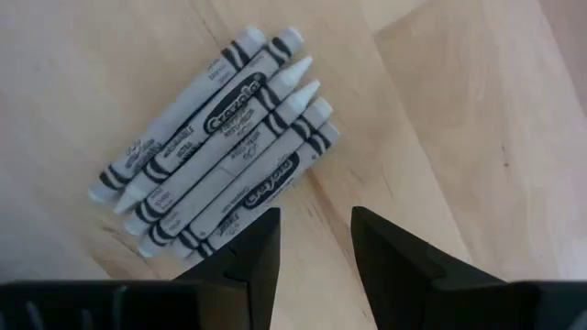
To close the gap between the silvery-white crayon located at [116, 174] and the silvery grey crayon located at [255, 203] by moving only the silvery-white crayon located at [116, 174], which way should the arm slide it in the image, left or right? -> right
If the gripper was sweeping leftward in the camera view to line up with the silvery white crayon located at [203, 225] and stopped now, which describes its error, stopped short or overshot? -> stopped short
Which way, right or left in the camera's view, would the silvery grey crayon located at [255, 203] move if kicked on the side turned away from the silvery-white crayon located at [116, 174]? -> left
